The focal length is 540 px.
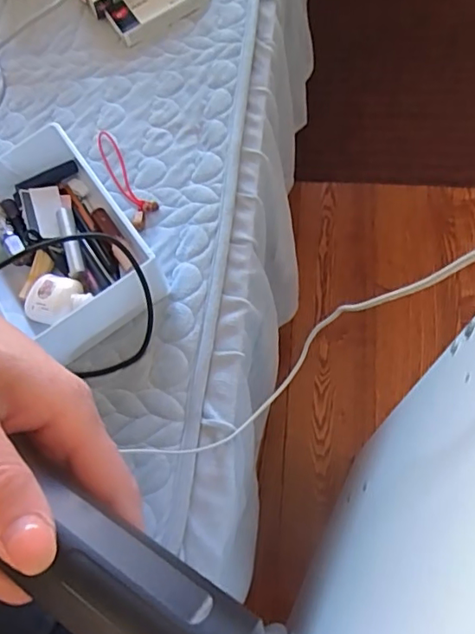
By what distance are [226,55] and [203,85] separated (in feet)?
0.15

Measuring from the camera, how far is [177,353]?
0.49 m

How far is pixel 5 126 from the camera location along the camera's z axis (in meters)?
0.66

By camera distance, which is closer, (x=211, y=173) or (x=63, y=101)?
(x=211, y=173)

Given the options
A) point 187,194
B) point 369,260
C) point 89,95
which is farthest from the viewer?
point 369,260

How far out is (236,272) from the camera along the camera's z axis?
0.53 metres

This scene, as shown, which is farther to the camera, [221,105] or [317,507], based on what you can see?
[317,507]

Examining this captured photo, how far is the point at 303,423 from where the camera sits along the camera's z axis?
35.37 inches

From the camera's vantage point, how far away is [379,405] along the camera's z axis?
92.5 cm

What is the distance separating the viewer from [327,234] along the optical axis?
1054mm

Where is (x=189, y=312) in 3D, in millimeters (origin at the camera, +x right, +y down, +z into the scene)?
(-45, -5, 505)

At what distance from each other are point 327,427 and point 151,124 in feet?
1.83

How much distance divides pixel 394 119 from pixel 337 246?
0.32 metres

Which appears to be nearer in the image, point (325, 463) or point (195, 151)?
point (195, 151)

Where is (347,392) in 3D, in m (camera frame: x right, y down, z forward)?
(0.187, 0.129, 0.938)

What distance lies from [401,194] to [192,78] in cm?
59.3

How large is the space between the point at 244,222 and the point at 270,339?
14.6cm

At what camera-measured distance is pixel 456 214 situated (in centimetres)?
105.7

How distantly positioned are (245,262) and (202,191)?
93mm

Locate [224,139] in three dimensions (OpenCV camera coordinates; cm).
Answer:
(-1.4, -19.3, 58.2)

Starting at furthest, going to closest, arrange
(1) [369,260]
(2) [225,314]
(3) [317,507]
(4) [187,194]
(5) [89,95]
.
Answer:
(1) [369,260]
(3) [317,507]
(5) [89,95]
(4) [187,194]
(2) [225,314]

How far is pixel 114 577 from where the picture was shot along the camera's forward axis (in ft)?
0.53

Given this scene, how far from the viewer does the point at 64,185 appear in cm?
58.6
